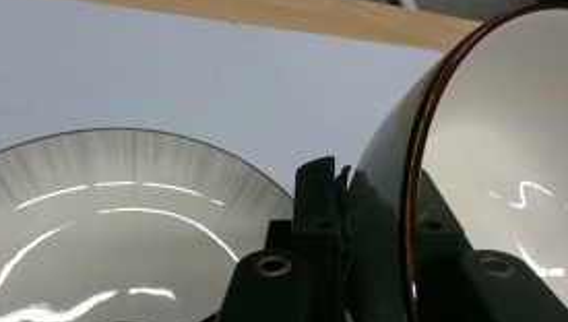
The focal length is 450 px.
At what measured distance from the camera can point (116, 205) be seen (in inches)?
8.82

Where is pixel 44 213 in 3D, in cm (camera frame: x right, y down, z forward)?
(-10.9, 2.4, 21.1)

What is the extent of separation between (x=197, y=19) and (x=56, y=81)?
11.4 centimetres

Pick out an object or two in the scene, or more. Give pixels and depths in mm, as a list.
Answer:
- plate [85, 244]: 211 mm

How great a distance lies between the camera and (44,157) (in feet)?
0.69

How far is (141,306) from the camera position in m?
0.20

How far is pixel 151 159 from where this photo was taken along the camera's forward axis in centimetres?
23.0

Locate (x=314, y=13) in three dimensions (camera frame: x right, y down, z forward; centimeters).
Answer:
(3.0, -13.9, 42.7)

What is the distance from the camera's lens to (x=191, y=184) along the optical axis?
23.4cm

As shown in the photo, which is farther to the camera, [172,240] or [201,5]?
[201,5]

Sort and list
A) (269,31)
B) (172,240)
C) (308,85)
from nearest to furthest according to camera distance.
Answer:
(172,240) → (308,85) → (269,31)

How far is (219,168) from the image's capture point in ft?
0.77

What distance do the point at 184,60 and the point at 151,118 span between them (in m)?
0.06

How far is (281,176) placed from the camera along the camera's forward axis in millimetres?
272

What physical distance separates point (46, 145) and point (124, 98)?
74 mm

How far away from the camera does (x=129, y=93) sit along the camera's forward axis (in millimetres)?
280

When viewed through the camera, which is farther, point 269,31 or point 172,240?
point 269,31

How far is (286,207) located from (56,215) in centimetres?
10.6
